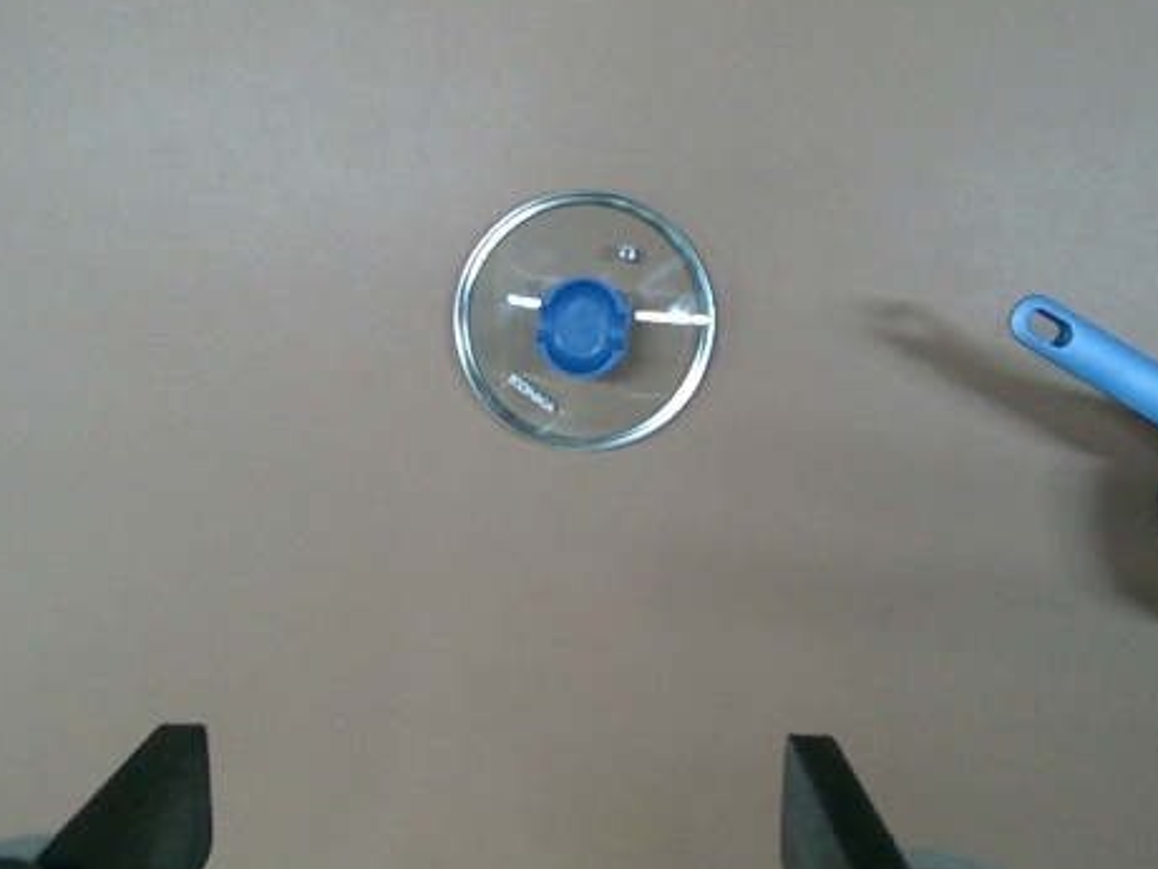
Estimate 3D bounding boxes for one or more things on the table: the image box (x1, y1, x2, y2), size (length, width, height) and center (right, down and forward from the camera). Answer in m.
- glass pot lid: [453, 191, 715, 451], [0.169, 0.168, 0.058], [0.003, -0.071, 0.627] m

